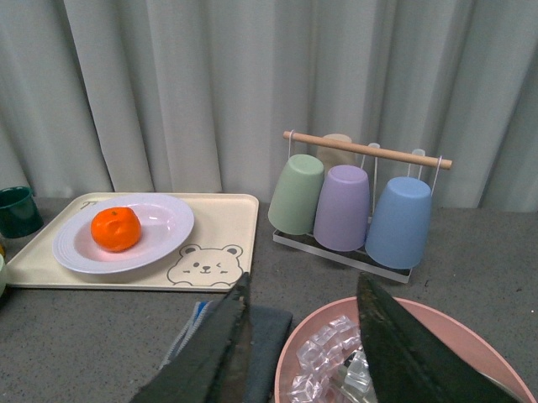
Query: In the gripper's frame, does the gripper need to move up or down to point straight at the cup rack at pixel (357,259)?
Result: Down
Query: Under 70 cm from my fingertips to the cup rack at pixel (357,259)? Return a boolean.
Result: True
